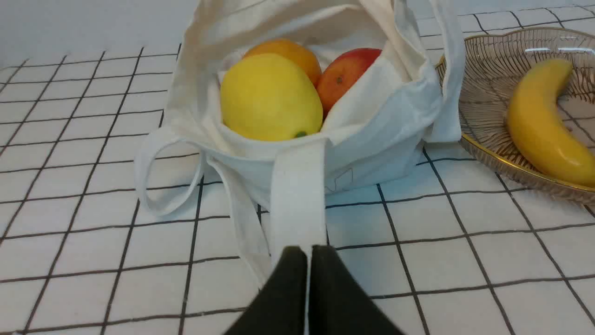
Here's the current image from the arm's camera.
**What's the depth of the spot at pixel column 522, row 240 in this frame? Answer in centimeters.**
Around 28.6 cm.

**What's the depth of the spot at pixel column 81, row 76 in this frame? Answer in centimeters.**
Around 48.5 cm.

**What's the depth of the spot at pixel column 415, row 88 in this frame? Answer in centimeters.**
Around 25.1 cm.

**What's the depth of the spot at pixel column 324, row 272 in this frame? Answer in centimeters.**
Around 9.7 cm.

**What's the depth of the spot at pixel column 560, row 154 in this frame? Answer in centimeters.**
Around 31.0 cm.

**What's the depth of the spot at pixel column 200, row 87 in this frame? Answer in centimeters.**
Around 34.9 cm.

